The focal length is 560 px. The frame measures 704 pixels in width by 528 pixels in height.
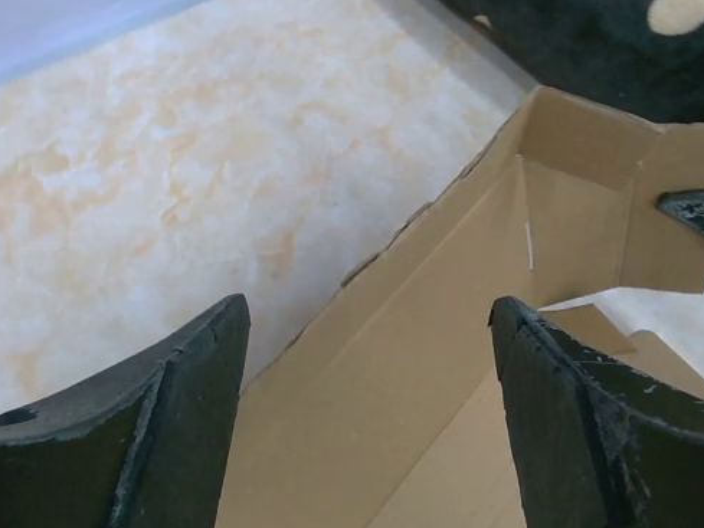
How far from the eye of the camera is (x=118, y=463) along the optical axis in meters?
0.08

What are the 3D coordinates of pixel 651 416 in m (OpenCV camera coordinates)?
(0.040, 0.020, 0.074)

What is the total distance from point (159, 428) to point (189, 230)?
38.5 cm

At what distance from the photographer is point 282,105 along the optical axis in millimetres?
524

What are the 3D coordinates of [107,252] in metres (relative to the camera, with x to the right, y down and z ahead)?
(-0.187, -0.009, 0.437)

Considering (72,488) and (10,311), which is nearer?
(72,488)

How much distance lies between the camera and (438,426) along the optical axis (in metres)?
0.43

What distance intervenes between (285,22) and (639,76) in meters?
0.34

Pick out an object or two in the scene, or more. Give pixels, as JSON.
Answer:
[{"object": "raised brown wall", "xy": [425, 370]}]

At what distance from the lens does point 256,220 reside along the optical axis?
47.7cm

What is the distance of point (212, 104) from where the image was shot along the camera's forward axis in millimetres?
505

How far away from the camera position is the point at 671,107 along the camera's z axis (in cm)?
49.2

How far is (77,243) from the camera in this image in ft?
1.42

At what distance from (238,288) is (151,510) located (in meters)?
0.37

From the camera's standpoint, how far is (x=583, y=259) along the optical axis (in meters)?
0.39

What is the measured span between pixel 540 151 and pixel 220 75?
33.0cm

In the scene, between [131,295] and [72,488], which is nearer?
[72,488]

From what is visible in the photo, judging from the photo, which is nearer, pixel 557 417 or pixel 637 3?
pixel 557 417
